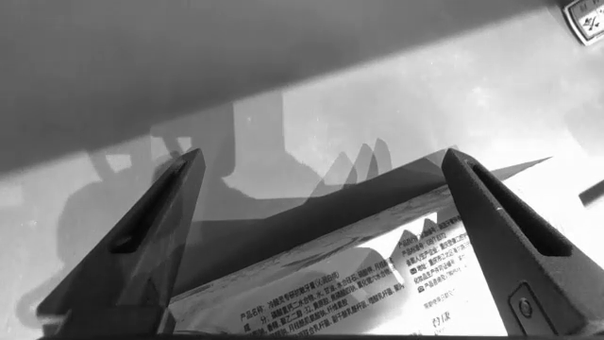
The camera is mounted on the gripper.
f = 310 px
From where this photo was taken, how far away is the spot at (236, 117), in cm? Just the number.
16.1
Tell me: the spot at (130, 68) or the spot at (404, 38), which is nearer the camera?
spot at (130, 68)
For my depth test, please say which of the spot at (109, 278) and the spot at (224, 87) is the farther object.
spot at (224, 87)
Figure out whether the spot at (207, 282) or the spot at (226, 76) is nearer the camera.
spot at (207, 282)
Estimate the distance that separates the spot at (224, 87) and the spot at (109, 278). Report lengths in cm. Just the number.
11.6
